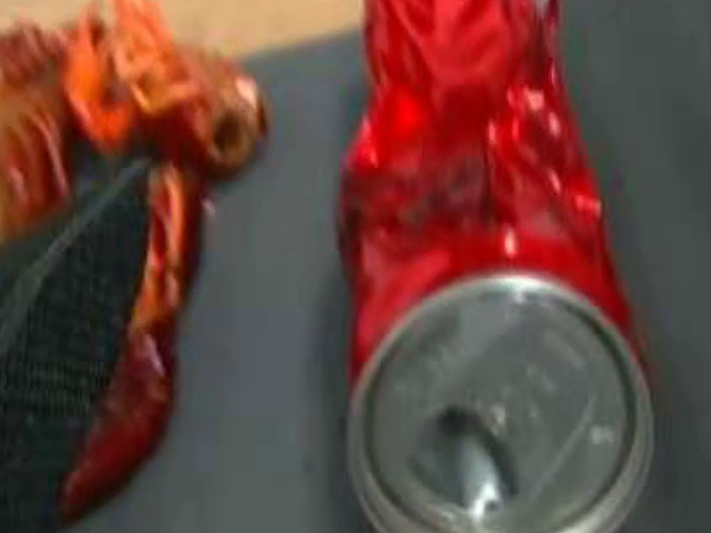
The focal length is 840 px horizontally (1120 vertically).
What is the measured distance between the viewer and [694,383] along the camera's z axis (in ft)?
0.78

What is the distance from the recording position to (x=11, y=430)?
0.289 feet

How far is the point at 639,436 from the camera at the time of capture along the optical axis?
21.8 cm

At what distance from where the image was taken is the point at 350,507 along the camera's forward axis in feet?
0.83

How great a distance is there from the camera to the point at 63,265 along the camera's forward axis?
98mm

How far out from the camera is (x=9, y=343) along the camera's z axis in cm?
8.7

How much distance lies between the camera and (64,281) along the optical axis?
9.8 cm

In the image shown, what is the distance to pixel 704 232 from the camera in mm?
274
